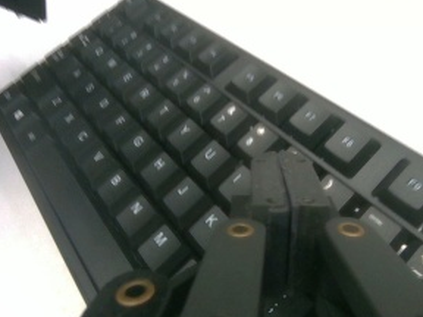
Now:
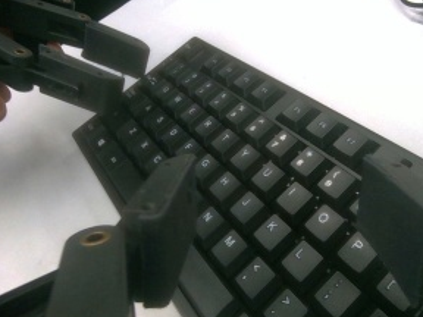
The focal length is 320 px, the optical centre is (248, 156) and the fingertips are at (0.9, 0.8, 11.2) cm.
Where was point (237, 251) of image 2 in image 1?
[168, 252]
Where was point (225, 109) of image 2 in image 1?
[166, 75]
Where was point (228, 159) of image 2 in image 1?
[165, 137]
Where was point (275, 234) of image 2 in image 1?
[214, 230]
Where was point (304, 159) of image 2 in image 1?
[255, 137]
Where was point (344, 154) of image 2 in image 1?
[301, 133]
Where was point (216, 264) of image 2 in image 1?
[142, 268]
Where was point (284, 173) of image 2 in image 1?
[229, 156]
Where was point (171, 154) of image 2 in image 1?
[100, 130]
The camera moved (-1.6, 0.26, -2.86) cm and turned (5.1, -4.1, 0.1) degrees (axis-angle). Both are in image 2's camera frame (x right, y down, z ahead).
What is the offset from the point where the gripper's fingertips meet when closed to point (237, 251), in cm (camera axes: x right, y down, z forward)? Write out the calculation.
Match in image 1: (168, 252)
Lens distortion: small
Without the rotation = (168, 252) rotated by (-5.1, 4.1, -0.1) degrees = (190, 282)
Parallax in x = 190 - 237 = -47 px
Pixels from centre = 190 - 248 = -58 px
Depth = (focal length * move right - pixels from centre * move ahead) / parallax = (320 * (-1.6) - (-58) * (-2.86)) / (-47) = (-512 - 165.88) / (-47) = -677.88 / (-47) = 14.4 cm
Right of the camera = (x - centre x) * depth / focal length = (237 - 248) * 14.4 / 320 = -0.5 cm
Down from the camera = (y - centre y) * depth / focal length = (251 - 156) * 14.4 / 320 = 4.3 cm
Offset = (right, down, depth) - fingertips = (-0.5, 4.3, 14.4) - (0.9, 0.8, 11.2) = (-1.4, 3.5, 3.2) cm
Would closing now pinch that exact spot? no
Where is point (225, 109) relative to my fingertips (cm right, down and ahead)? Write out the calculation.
Match in image 1: (166, 75)
Lens distortion: small
Without the rotation = (166, 75) rotated by (-5.1, 4.1, -0.1) degrees = (191, 106)
Parallax in x = 191 - 225 = -34 px
Pixels from centre = 191 - 248 = -57 px
Depth = (focal length * move right - pixels from centre * move ahead) / parallax = (320 * (-1.6) - (-57) * (-2.86)) / (-34) = (-512 - 163.02) / (-34) = -675.02 / (-34) = 19.9 cm
Right of the camera = (x - centre x) * depth / focal length = (225 - 248) * 19.9 / 320 = -1.4 cm
Down from the camera = (y - centre y) * depth / focal length = (109 - 156) * 19.9 / 320 = -2.9 cm
Offset = (right, down, depth) - fingertips = (-1.4, -2.9, 19.9) - (0.9, 0.8, 11.2) = (-2.3, -3.7, 8.7) cm
Would closing now pinch that exact spot? no
